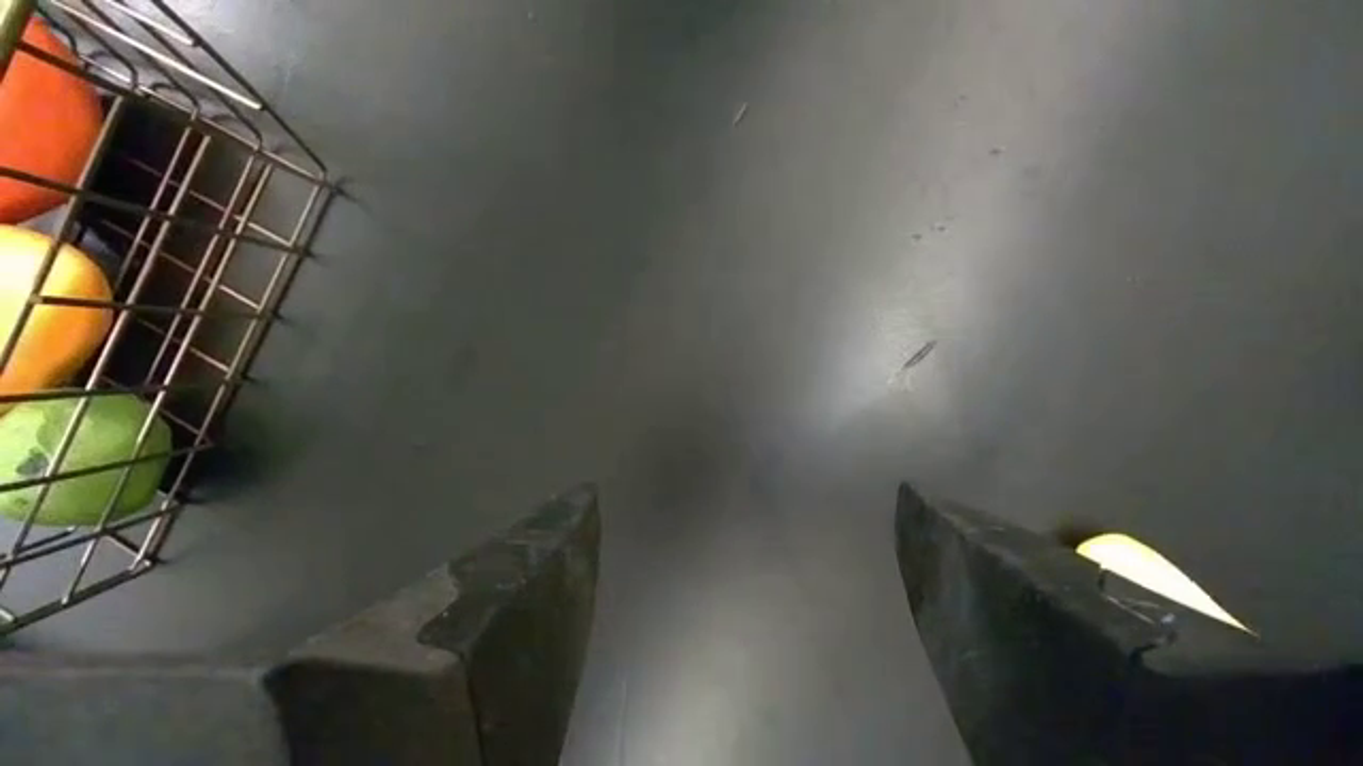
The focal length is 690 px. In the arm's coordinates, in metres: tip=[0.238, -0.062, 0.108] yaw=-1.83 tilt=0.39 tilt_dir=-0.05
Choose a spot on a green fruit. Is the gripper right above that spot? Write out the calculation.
Green fruit: at (35, 422)
Going straight down, the gripper lands at: (751, 460)
Offset right in the picture ≈ -0.215 m
Offset up in the picture ≈ 0.013 m
Picture right, in the arm's axes = (cos(yaw), sin(yaw)) = (cos(-1.83), sin(-1.83)) = (-0.256, -0.967)
Picture up, in the arm's axes = (-sin(yaw), cos(yaw)) = (0.967, -0.256)
Move = offset right × picture right + offset up × picture up = -0.215 × (-0.256, -0.967) + 0.013 × (0.967, -0.256) = (0.068, 0.205) m
Goal = tip + move = (0.238, -0.062) + (0.068, 0.205) = (0.306, 0.143) m
Length of the move = √(0.068² + 0.205²) = 0.216 m
Lined up (within 0.02 m)? 0.216 ≥ 0.02, so no
